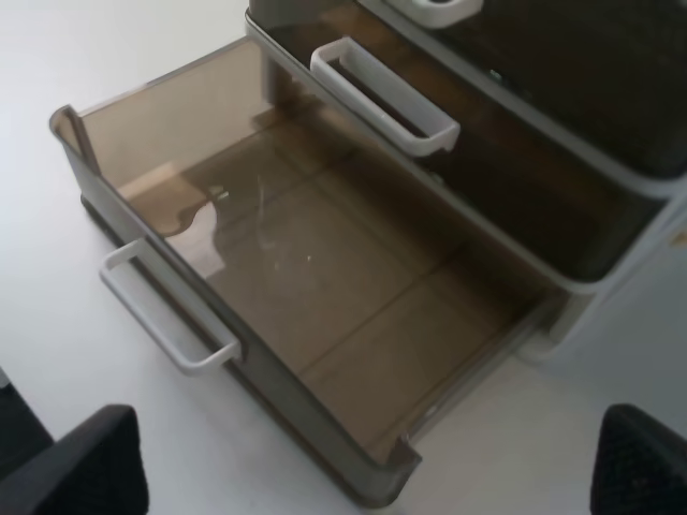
[request] What's the depth to the pulled-out bottom drawer @ (322, 290)? Give it in centimetres.
[reply] 47.5 cm
[request] What's the depth of pixel (432, 55) in this frame? Give it in centimetres.
[reply] 36.5 cm
[request] Is pixel (633, 197) or is pixel (320, 168) the farther one from the camera?
[reply] pixel (320, 168)
